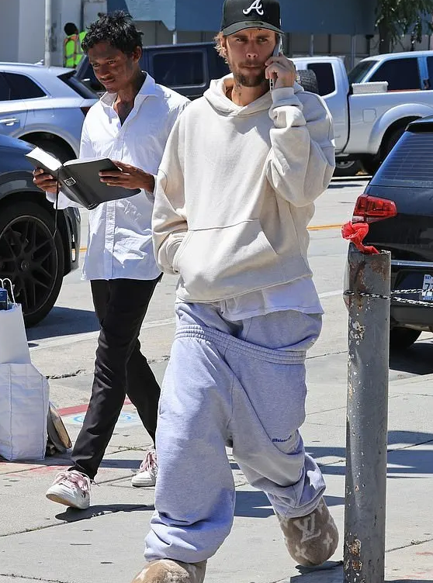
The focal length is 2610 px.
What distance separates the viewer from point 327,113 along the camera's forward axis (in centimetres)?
849

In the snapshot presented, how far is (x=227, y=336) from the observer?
835 centimetres

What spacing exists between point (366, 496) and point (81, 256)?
755 inches

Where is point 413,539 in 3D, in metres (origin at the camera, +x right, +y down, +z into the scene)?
(0.75, 0.95, 9.96)

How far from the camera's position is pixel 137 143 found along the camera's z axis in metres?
11.2

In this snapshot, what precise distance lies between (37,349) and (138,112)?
23.3 feet

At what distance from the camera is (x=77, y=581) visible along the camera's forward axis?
8.73 meters

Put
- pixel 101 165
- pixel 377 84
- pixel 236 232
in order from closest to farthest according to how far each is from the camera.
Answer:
pixel 236 232 → pixel 101 165 → pixel 377 84

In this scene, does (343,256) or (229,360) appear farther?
(343,256)

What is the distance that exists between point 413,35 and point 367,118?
26.9 metres

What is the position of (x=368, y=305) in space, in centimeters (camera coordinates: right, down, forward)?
(48, 4, 821)

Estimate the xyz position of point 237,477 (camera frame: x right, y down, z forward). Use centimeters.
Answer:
(10, 86, 1208)

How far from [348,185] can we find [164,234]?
3674 centimetres

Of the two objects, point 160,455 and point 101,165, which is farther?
point 101,165

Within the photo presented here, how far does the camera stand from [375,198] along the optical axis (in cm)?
1750

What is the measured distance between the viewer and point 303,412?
28.0 ft

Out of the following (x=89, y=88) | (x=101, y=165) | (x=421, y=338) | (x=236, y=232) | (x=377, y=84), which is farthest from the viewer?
(x=377, y=84)

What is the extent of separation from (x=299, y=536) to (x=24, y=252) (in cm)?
1063

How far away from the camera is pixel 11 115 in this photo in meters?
36.0

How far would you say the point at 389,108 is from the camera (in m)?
46.1

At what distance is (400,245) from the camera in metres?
17.3

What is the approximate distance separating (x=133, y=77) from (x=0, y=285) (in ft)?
24.1

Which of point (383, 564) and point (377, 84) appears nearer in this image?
point (383, 564)
